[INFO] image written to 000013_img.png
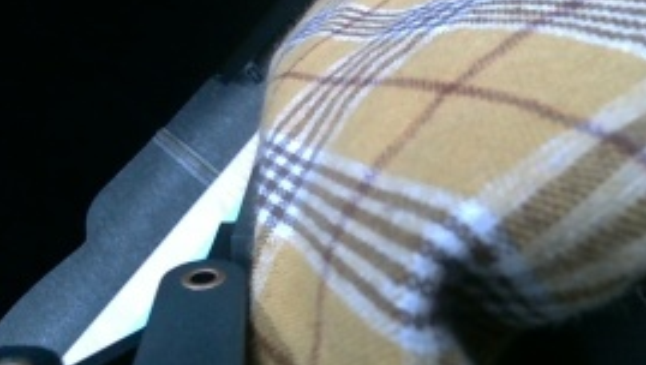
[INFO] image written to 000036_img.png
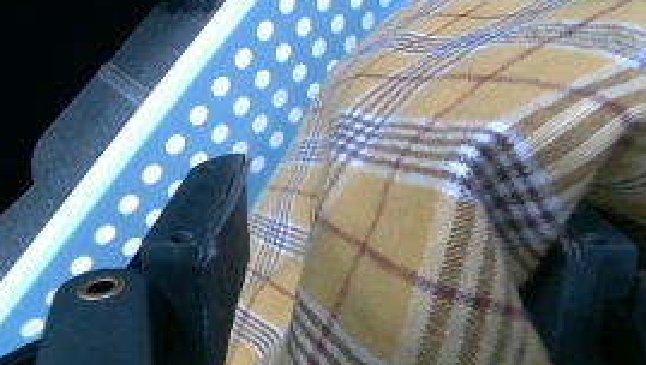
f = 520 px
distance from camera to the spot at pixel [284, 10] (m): 0.2
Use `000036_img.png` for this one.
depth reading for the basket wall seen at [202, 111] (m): 0.2
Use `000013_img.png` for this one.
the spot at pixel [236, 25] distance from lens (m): 1.3
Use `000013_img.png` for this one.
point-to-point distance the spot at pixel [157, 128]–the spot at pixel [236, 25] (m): 0.3
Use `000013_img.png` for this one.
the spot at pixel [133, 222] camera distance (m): 1.3
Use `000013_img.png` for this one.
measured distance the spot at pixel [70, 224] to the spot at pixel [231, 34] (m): 0.6
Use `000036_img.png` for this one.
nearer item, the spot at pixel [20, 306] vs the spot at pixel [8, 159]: spot at pixel [20, 306]
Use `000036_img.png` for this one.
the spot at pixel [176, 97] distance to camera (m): 0.2
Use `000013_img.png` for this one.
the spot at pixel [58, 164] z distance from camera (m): 1.2
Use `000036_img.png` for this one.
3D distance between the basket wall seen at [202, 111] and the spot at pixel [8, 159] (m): 1.2
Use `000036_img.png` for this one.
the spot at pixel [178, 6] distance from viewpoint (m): 1.3
